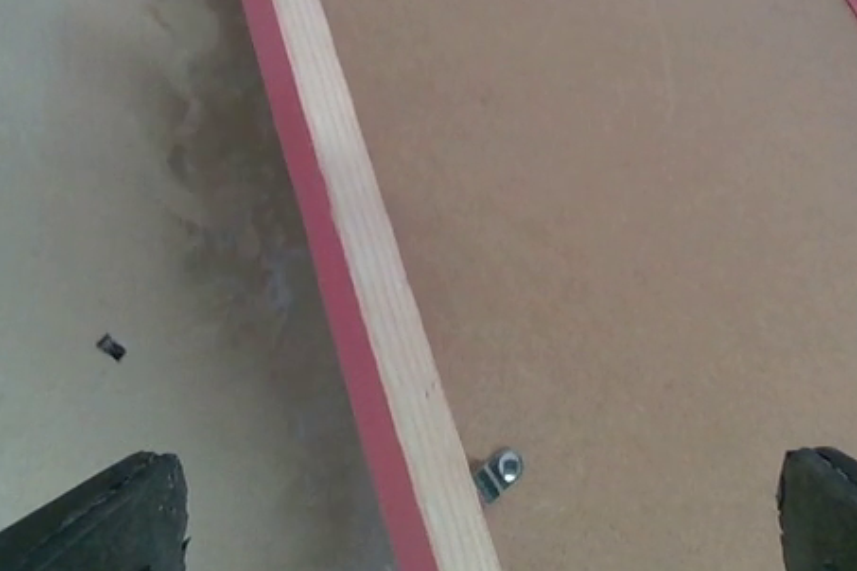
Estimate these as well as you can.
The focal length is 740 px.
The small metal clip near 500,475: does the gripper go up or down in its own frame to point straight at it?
down

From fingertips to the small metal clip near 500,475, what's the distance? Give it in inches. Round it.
3 inches

